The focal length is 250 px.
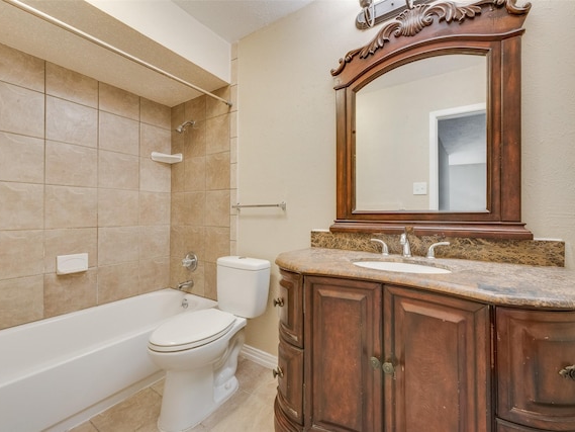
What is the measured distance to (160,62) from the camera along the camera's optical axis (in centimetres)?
170

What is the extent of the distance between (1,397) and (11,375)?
516 mm

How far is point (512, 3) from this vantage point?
1015mm

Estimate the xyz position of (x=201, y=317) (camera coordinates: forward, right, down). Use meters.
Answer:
(1.54, -0.52, 0.61)

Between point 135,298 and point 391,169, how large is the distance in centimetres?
217

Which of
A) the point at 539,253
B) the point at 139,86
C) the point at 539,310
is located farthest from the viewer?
the point at 139,86

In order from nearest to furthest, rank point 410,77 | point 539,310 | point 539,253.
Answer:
point 539,310 < point 539,253 < point 410,77

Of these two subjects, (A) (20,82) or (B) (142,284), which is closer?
(A) (20,82)

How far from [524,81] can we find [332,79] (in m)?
0.88

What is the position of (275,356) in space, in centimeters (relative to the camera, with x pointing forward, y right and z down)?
(176, -8, 97)

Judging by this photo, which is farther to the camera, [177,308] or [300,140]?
[177,308]

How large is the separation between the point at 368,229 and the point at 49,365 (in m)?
1.71

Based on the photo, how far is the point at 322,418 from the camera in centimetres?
94

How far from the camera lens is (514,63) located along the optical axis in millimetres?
1014

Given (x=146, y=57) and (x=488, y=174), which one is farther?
(x=146, y=57)

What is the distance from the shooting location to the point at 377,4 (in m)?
1.33

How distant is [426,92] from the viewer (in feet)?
4.02

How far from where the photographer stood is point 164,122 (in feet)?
7.79

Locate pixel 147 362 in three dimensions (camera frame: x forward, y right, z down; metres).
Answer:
(1.60, -0.87, 0.92)

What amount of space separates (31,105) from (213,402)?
214cm

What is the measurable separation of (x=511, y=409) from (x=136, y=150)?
2636 millimetres

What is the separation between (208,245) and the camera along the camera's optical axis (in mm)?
2107

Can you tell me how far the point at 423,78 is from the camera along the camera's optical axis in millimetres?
1228
